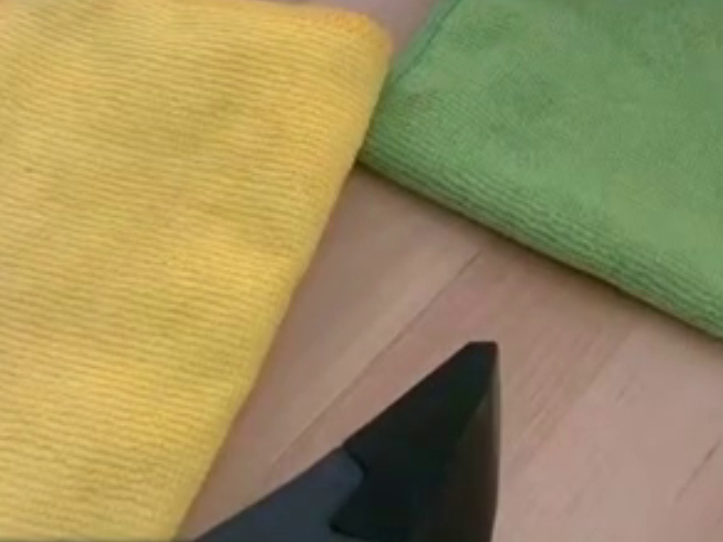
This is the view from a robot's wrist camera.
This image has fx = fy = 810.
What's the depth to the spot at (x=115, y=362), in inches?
Close to 7.2 in.

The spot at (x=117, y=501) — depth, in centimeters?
Close to 17.1 cm.

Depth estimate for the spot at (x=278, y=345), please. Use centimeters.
19.9 cm from the camera.

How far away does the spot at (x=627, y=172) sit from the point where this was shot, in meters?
Roughly 0.222 m from the viewpoint.

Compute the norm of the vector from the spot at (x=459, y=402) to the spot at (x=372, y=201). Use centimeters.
approx 13.8 cm

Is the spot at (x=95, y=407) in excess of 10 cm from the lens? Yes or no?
Yes

